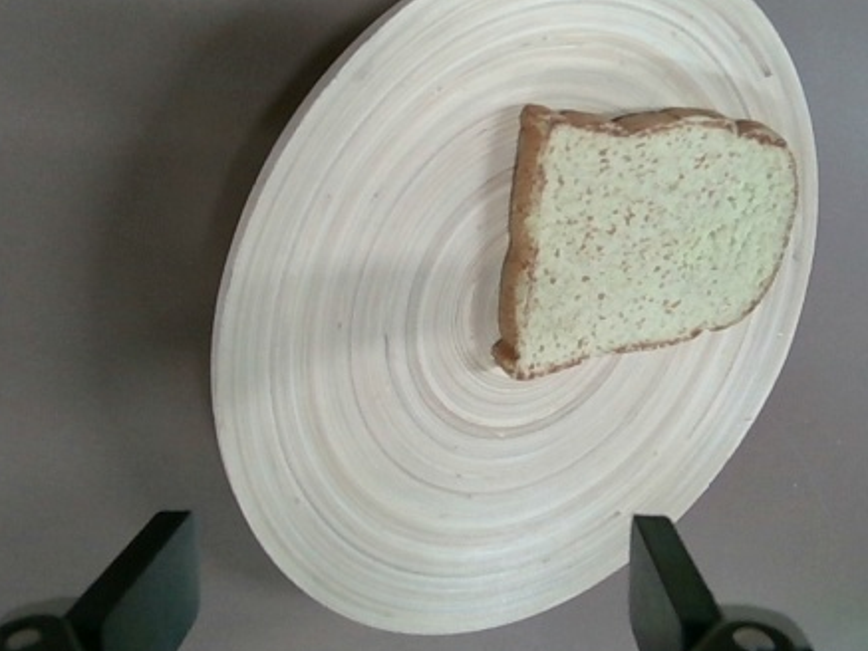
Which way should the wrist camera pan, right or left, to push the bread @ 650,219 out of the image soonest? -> left
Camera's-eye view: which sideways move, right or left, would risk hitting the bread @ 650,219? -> right
